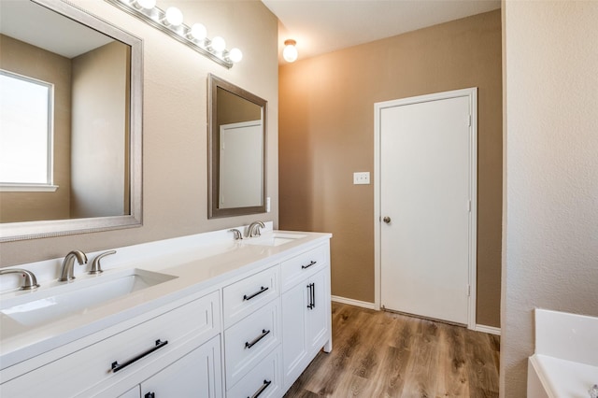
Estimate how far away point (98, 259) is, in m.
1.097
